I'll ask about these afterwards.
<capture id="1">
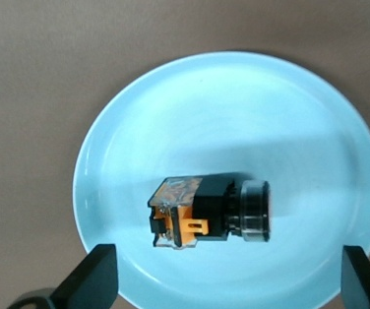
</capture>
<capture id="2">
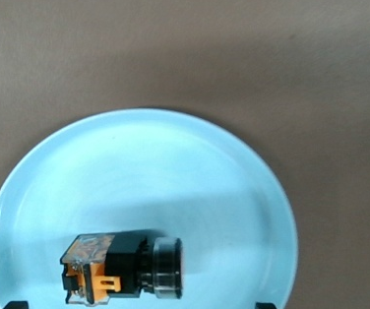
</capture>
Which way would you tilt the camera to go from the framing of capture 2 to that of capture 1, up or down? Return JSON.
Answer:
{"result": "down"}
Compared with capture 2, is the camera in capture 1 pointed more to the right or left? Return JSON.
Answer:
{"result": "left"}
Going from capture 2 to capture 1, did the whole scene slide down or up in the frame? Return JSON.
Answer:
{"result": "up"}
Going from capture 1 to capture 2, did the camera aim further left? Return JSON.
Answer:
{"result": "no"}
